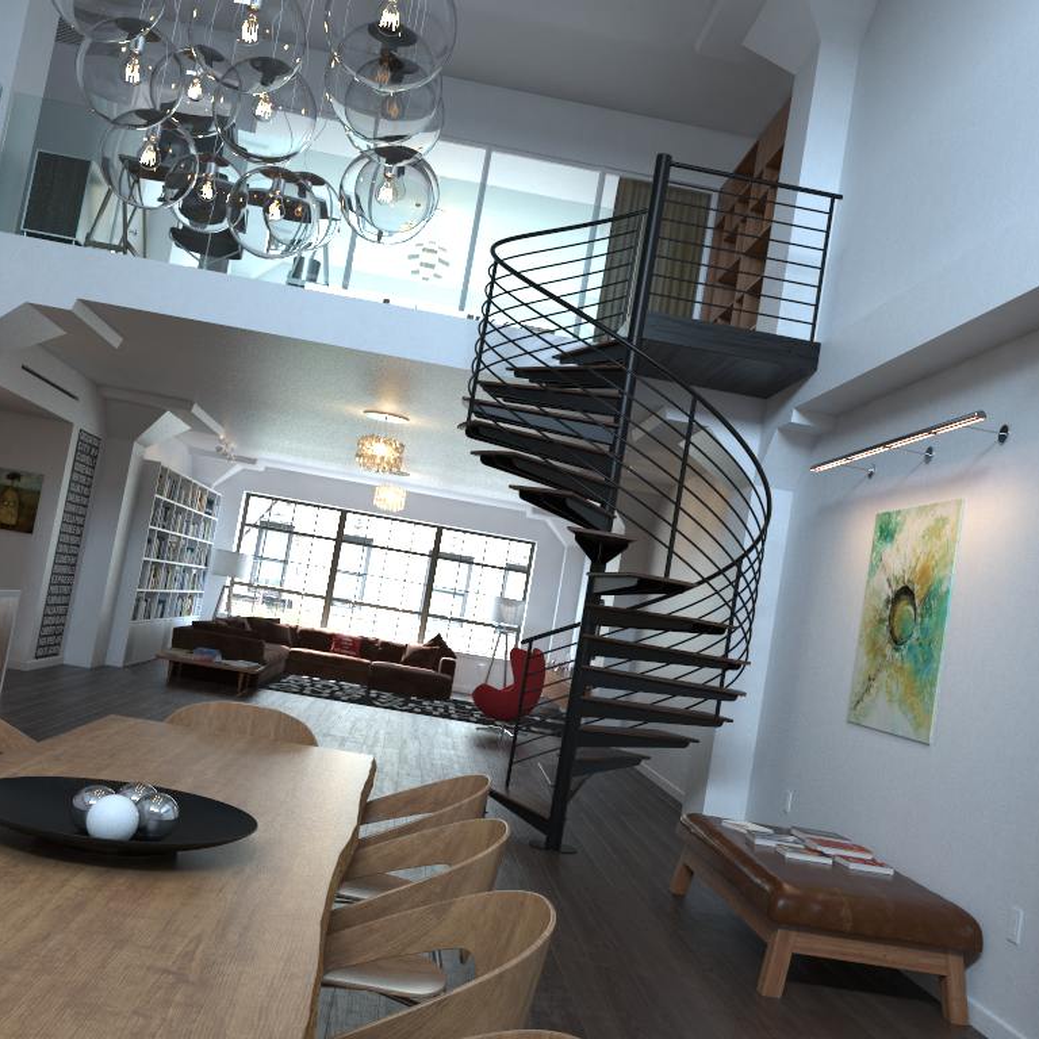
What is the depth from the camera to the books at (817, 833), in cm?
625.0
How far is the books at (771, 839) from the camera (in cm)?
586.5
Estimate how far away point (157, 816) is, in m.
2.423
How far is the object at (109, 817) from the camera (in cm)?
239.3
